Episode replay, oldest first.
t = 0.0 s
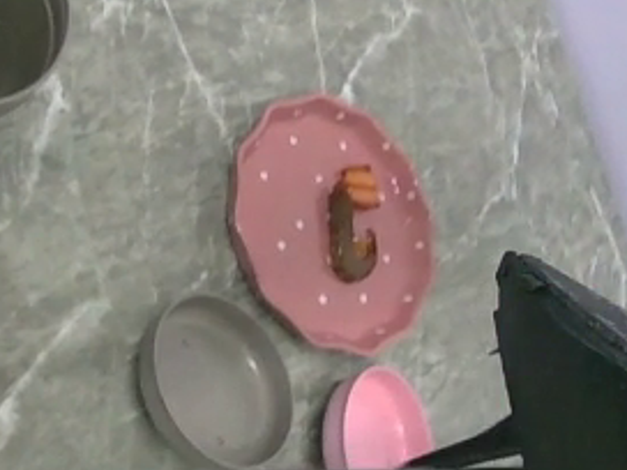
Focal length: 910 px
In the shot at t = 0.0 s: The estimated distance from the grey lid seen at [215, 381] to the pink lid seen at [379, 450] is 14.6 cm.
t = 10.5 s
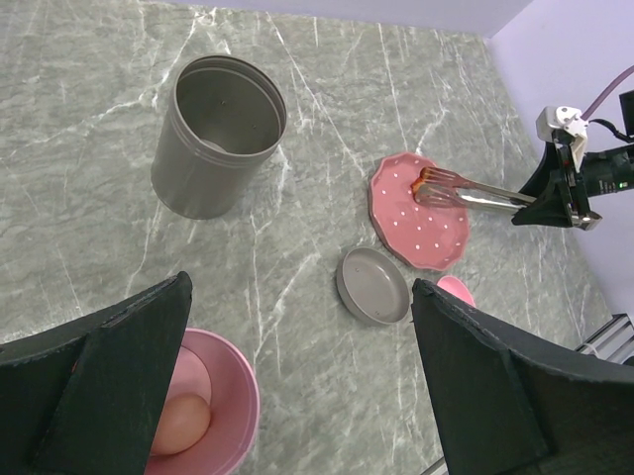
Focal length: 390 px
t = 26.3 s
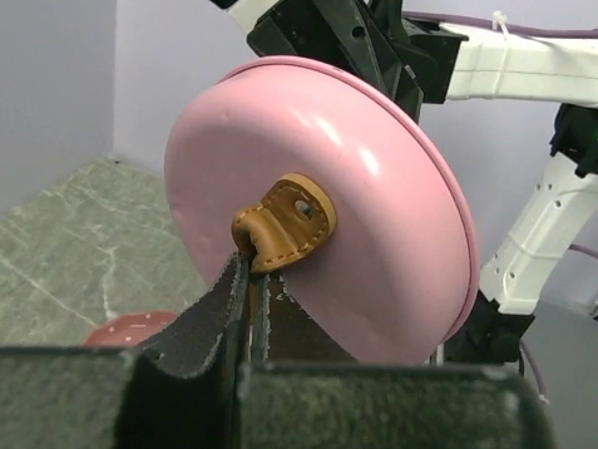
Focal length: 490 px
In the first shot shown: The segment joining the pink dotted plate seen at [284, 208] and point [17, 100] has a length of 30.6 cm.
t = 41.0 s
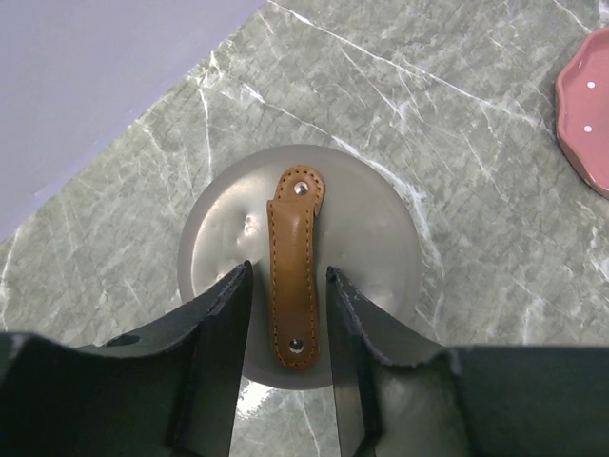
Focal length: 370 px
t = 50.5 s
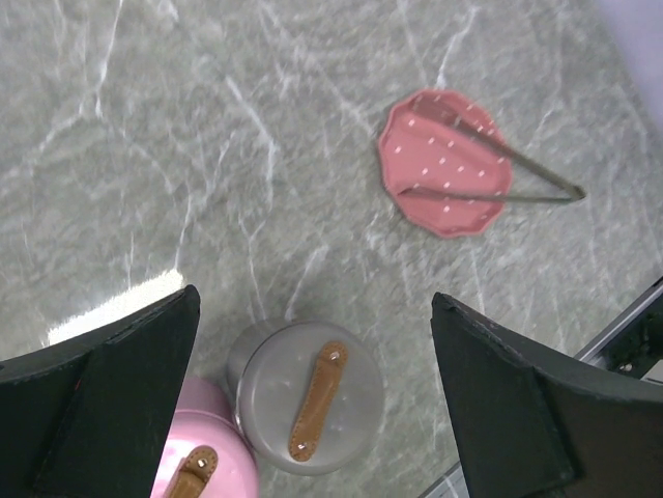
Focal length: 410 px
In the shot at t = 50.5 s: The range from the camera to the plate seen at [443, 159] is 53.2 cm.
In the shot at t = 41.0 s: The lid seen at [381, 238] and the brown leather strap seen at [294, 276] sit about 4.1 cm from each other.
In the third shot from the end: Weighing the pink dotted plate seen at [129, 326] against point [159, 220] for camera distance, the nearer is the pink dotted plate seen at [129, 326].
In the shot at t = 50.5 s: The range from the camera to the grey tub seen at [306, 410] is 27.5 cm.
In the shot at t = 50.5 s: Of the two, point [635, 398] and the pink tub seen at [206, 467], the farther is the pink tub seen at [206, 467].
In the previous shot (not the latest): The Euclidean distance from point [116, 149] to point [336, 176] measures 30.7 cm.
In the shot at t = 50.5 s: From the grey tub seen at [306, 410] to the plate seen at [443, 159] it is 38.1 cm.
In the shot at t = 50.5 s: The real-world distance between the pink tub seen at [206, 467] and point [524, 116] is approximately 60.6 cm.
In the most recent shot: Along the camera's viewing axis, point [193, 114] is 44.7 cm out.
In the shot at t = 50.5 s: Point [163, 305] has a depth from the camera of 12.4 cm.
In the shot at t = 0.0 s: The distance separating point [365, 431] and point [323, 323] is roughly 8.3 cm.
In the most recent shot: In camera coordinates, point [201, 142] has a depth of 44.6 cm.
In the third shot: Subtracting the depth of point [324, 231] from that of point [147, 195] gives 79.0 cm.
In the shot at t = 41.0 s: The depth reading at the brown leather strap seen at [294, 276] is 14.3 cm.
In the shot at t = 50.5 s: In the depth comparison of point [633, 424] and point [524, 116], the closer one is point [633, 424].
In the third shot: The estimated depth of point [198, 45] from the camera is 88.2 cm.
